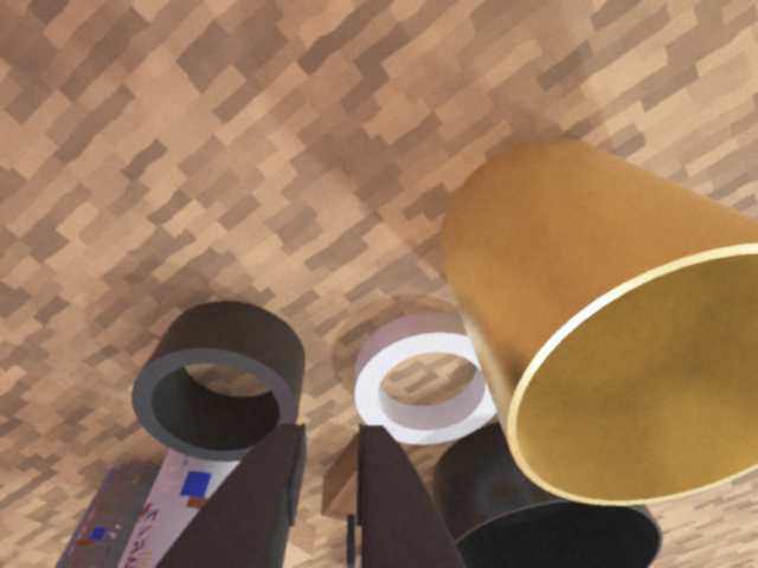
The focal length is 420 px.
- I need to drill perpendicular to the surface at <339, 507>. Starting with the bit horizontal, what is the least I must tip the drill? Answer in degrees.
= 90
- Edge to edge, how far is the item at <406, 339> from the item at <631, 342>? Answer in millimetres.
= 12
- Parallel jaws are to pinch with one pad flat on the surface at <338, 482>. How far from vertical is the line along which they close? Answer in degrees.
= 89
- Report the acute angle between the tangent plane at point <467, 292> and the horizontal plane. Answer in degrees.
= 90
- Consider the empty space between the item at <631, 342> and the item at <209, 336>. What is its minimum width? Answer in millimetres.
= 109
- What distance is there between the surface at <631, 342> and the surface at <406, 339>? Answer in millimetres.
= 127
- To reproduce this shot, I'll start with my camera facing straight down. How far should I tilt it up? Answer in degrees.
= 31
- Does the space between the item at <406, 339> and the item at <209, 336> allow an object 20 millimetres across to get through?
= yes
